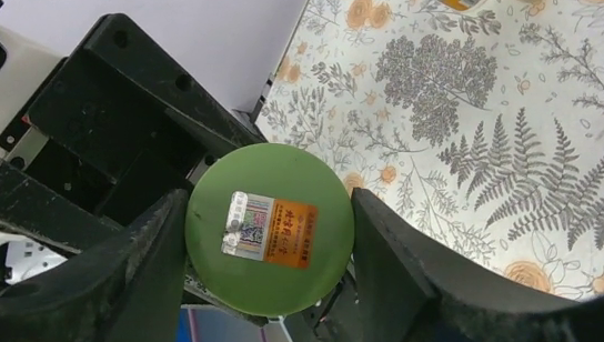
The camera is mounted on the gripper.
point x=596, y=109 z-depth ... 35.0 centimetres
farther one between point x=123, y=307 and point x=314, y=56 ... point x=314, y=56
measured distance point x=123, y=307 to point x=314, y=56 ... 59.3 centimetres
